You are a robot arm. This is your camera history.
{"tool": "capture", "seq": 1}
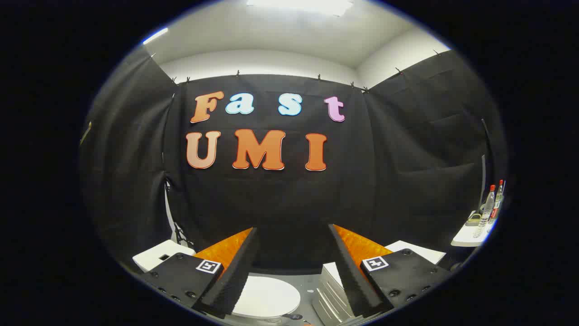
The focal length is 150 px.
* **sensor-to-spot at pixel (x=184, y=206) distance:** 42.1 inches
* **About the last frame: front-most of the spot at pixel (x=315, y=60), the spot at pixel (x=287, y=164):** The spot at pixel (x=287, y=164)
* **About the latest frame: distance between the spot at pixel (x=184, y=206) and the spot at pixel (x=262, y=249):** 33.7 inches
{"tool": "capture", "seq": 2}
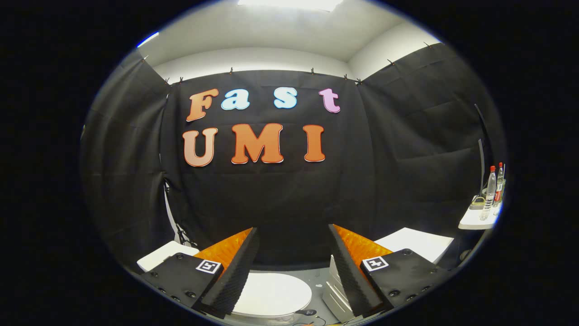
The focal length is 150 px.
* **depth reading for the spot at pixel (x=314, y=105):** 45.0 inches
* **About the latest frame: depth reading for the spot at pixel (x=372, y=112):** 45.8 inches
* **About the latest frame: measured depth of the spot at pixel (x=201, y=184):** 39.6 inches
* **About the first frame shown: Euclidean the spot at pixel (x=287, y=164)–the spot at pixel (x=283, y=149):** 5.1 inches
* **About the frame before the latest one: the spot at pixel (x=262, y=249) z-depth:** 41.8 inches
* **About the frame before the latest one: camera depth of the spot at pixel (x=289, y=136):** 43.3 inches
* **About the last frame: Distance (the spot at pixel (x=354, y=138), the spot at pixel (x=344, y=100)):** 17.1 inches
